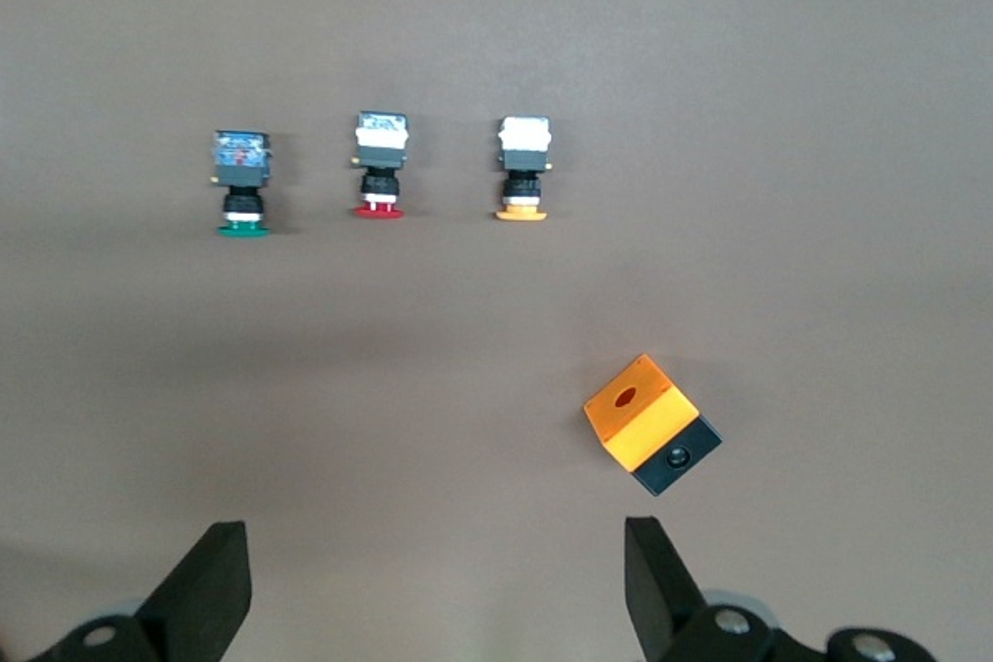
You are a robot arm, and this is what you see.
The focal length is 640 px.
How far sideways must you move the gripper to be aligned with the orange box near (651, 421) in inches? Use a full sentence. Laterally, the orange box near (651, 421) lies away from the gripper tips by 5.7 inches to the right.
How far forward is the orange box near (651, 421), measured from the fingertips along where the gripper points in inches? Use a full sentence. Looking down the gripper's axis, the fingertips are behind the orange box near (651, 421) by 12.5 inches.
